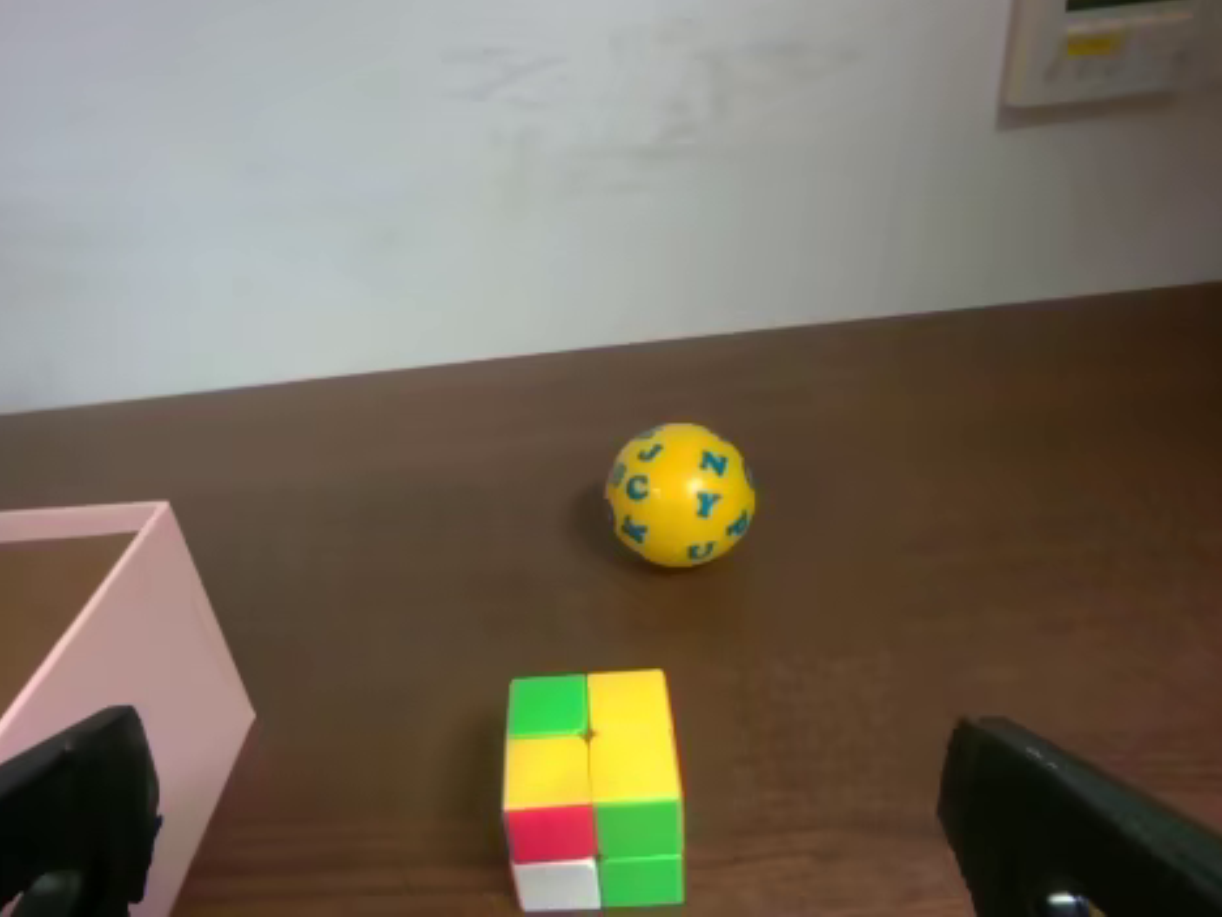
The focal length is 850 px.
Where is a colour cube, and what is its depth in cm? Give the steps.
Position in the image: (594, 782)
Endpoints: (506, 795), (681, 786)
Size in pixels = sqrt((681 - 506)^2 + (795 - 786)^2) = 175 px
Real size: about 4.8 cm
Distance = focal length * real size / size in pixels = 850 * 4.8 / 175 = 23.3 cm
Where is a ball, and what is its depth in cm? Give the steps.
Position in the image: (680, 482)
Endpoints: (607, 495), (753, 495)
Size in pixels = 753 - 607 = 146 px
Real size: about 6.3 cm
Distance = focal length * real size / size in pixels = 850 * 6.3 / 146 = 36.7 cm
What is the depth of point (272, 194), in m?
0.564
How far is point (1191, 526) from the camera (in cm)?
38.6
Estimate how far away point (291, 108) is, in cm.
53.9
